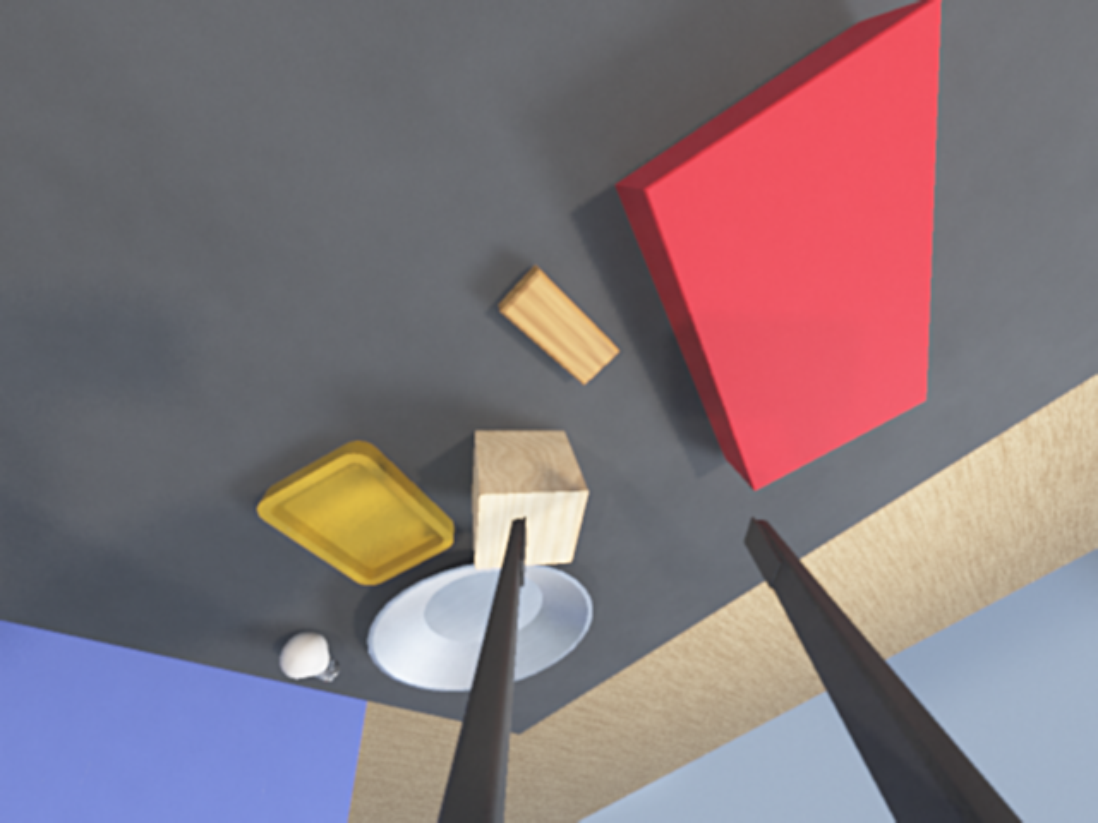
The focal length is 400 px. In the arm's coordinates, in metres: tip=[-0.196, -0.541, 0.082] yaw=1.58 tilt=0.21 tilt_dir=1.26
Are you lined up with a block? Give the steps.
Block: at (558, 326)
Spot straight below the gripper: (563, 378)
Gap right in the image ≈ -0.007 m
Gap up in the image ≈ 0.035 m
Image right, in the arm's axes = (cos(yaw), sin(yaw)) = (cos(1.58), sin(1.58)) = (-0.009, 1.000)
Image up, in the arm's axes = (-sin(yaw), cos(yaw)) = (-1.000, -0.009)
Move = gap right · image right + gap up · image up = -0.007 · (-0.009, 1.000) + 0.035 · (-1.000, -0.009) = (-0.035, -0.007) m
Target = tip + move = (-0.196, -0.541) + (-0.035, -0.007) = (-0.231, -0.548) m
Length of the move = √((-0.035)² + (-0.007)²) = 0.036 m
Lined up (within 0.02 m)? 0.036 ≥ 0.02, so no
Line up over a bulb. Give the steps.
Bulb: at (307, 657)
Spot straight below the gripper: (563, 378)
Gap right in the image ≈ -0.179 m
Gap up in the image ≈ -0.186 m
Image right, in the arm's axes = (cos(yaw), sin(yaw)) = (cos(1.58), sin(1.58)) = (-0.009, 1.000)
Image up, in the arm's axes = (-sin(yaw), cos(yaw)) = (-1.000, -0.009)
Move = gap right · image right + gap up · image up = -0.179 · (-0.009, 1.000) + (-0.186) · (-1.000, -0.009) = (0.188, -0.177) m
Target = tip + move = (-0.196, -0.541) + (0.188, -0.177) = (-0.008, -0.718) m
Length of the move = √(0.188² + (-0.177)²) = 0.258 m
Lined up to begin with (within 0.02 m)? 0.258 ≥ 0.02, so no
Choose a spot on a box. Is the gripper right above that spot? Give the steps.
Box: at (803, 246)
Spot straight below the gripper: (563, 378)
Gap right in the image ≈ 0.096 m
Gap up in the image ≈ 0.072 m
Image right, in the arm's axes = (cos(yaw), sin(yaw)) = (cos(1.58), sin(1.58)) = (-0.009, 1.000)
Image up, in the arm's axes = (-sin(yaw), cos(yaw)) = (-1.000, -0.009)
Move = gap right · image right + gap up · image up = 0.096 · (-0.009, 1.000) + 0.072 · (-1.000, -0.009) = (-0.073, 0.095) m
Target = tip + move = (-0.196, -0.541) + (-0.073, 0.095) = (-0.269, -0.446) m
Length of the move = √((-0.073)² + 0.095²) = 0.120 m
Lined up (within 0.02 m)? 0.120 ≥ 0.02, so no
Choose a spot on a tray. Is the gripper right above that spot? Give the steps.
Tray: at (357, 513)
Spot straight below the gripper: (563, 378)
Gap right in the image ≈ -0.125 m
Gap up in the image ≈ -0.078 m
Image right, in the arm's axes = (cos(yaw), sin(yaw)) = (cos(1.58), sin(1.58)) = (-0.009, 1.000)
Image up, in the arm's axes = (-sin(yaw), cos(yaw)) = (-1.000, -0.009)
Move = gap right · image right + gap up · image up = -0.125 · (-0.009, 1.000) + (-0.078) · (-1.000, -0.009) = (0.079, -0.124) m
Target = tip + move = (-0.196, -0.541) + (0.079, -0.124) = (-0.117, -0.665) m
Length of the move = √(0.079² + (-0.124)²) = 0.147 m
Lined up (within 0.02 m)? 0.147 ≥ 0.02, so no
